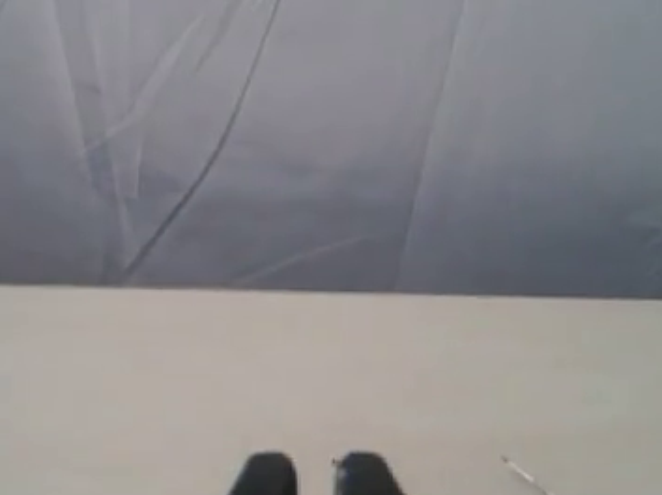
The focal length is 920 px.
Operator: How far does the spot at (234, 161) lie from the point of view of this shot in mm?
Robot: 784 mm
Operator: The spot at (186, 316) — depth in mm?
Robot: 636 mm
Operator: At what distance from the camera does the spot at (526, 98) appear in mm?
Robot: 816 mm
Operator: Of the spot at (14, 374) and the spot at (234, 174), which lies nearer to the camera?
Robot: The spot at (14, 374)
Operator: distance camera the spot at (320, 335)
(Unit: mm)
Robot: 646 mm
